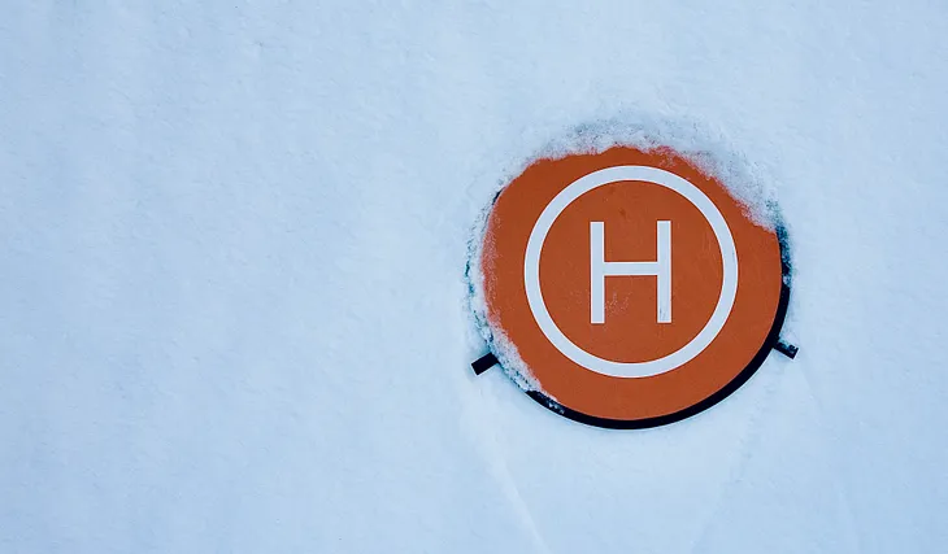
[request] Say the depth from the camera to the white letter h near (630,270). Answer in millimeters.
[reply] 3085 mm
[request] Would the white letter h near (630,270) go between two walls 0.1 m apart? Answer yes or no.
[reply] no
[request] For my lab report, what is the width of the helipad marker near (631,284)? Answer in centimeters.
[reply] 77.0 cm
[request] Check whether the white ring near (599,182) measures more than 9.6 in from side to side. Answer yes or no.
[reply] yes
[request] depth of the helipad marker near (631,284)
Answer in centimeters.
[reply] 308.7 cm
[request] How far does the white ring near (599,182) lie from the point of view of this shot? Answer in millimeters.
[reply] 3093 mm
